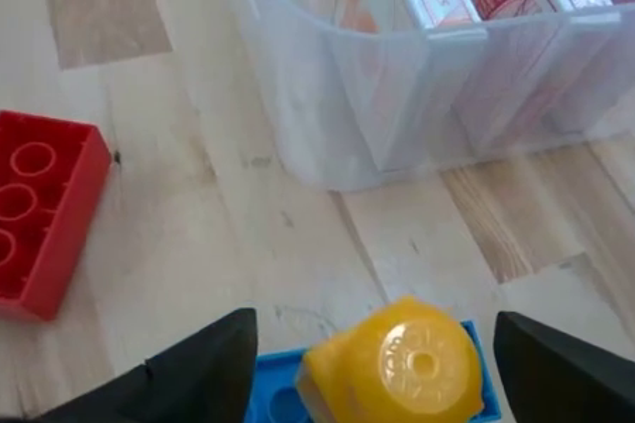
Input: Based on the image, should the gripper go right or left to line up with the flat blue brick @ x=278, y=416?
Output: left
Input: Answer farther or closer: relative to the camera, which way must the yellow brick @ x=398, y=374 move to reach the flat blue brick @ x=278, y=416?
Output: farther
Input: In terms of the image's left and right, which way does the flat blue brick @ x=278, y=416 go to reach the yellow brick @ x=398, y=374?
Output: right
